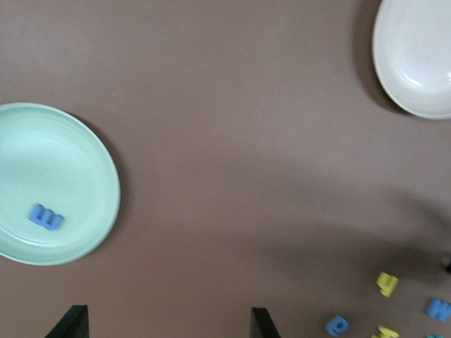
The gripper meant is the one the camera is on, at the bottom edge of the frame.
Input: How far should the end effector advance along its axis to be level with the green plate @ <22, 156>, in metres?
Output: Around 0.246 m forward.
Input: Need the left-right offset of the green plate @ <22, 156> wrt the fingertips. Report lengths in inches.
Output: It's 7.8 in to the left.
